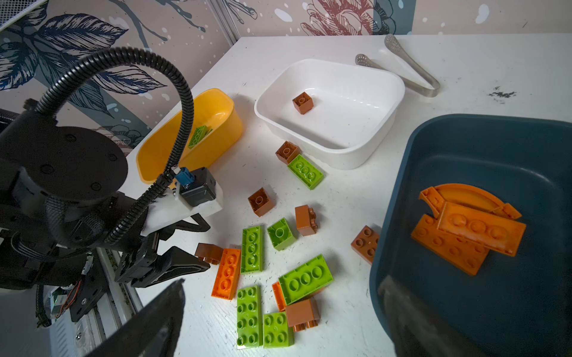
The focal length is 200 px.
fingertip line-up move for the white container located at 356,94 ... Right: 14 centimeters, up: 4 centimeters
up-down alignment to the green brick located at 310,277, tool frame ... Down: 13 centimeters
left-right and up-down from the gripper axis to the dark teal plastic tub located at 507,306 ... Right: 21 centimeters, down: 11 centimeters
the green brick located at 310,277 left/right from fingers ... Right: 3 centimeters
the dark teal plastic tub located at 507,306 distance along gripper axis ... 5 centimeters
